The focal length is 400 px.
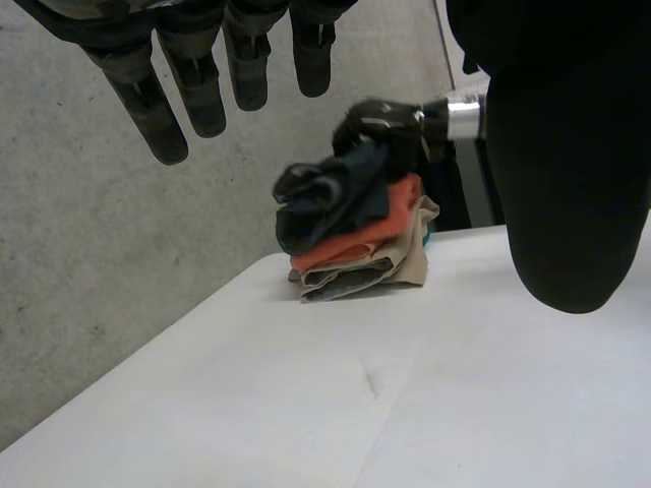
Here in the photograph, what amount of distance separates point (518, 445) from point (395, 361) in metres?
0.164

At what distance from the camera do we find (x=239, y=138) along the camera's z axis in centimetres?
100.4

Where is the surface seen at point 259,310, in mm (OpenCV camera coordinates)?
(-119, 113, 713)

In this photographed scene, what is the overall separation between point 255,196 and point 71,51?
0.480m

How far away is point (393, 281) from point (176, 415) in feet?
1.141

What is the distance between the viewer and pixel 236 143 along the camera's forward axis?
996mm

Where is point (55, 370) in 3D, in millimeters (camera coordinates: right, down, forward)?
(-433, 197, 632)

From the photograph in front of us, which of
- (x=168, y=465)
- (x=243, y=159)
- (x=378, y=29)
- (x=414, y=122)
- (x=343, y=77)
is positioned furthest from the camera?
(x=378, y=29)

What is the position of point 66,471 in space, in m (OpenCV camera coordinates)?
(-0.307, 0.265, 0.468)

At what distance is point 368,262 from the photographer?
594mm

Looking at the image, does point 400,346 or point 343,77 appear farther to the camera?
point 343,77

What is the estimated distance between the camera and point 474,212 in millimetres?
1659

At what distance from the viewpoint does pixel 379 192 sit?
0.569 meters

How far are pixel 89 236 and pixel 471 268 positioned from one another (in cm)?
63.9

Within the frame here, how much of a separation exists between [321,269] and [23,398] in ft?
1.603

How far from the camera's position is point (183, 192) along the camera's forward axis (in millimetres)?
858

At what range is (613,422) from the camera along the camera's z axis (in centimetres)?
29.8

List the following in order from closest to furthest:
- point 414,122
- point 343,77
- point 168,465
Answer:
point 168,465, point 414,122, point 343,77

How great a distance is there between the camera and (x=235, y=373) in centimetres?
54.2

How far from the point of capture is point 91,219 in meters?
0.697

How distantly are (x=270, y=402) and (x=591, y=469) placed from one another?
1.020ft

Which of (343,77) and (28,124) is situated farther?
(343,77)

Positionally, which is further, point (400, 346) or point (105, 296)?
point (105, 296)
